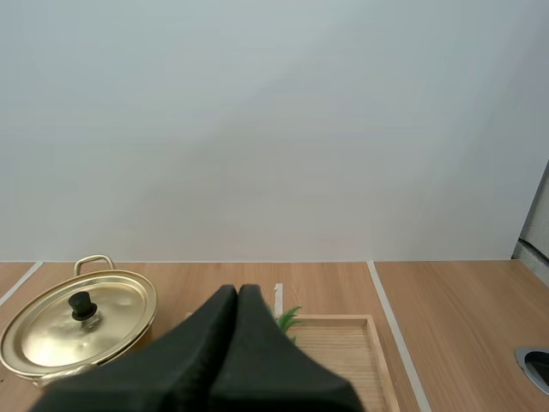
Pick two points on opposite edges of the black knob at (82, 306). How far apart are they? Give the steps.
Actual size ≈ 3.3 cm
Edge pixels: (75, 293), (88, 318)
Size in pixels = sqrt((88 - 75)^2 + (318 - 293)^2) = 28 px
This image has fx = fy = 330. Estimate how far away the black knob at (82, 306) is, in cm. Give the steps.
Depth = focal length * actual size / size in pixels = 330 * 3.3 / 28 = 38.9 cm
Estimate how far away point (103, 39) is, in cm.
43.0
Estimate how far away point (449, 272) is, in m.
0.571
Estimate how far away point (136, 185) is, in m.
0.543
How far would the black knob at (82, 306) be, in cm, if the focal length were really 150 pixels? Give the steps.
Depth = focal length * actual size / size in pixels = 150 * 3.3 / 28 = 17.7 cm
